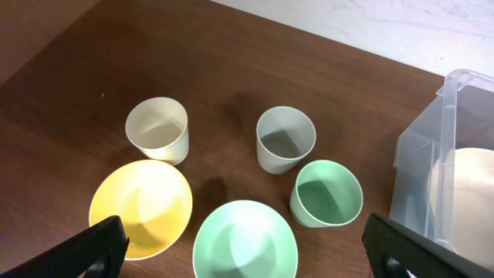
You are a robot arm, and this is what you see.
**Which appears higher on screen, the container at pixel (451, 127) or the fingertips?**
the container at pixel (451, 127)

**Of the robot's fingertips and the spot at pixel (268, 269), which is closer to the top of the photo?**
the robot's fingertips

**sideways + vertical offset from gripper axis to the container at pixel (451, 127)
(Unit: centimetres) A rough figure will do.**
22 right / 3 down

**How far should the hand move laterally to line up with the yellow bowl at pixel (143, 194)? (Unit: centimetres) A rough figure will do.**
15 left

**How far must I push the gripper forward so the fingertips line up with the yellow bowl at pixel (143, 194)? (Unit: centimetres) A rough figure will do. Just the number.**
21

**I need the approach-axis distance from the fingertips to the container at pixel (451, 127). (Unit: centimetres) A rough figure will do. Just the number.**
17

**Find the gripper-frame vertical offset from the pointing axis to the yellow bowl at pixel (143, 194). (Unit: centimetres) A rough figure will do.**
15 down

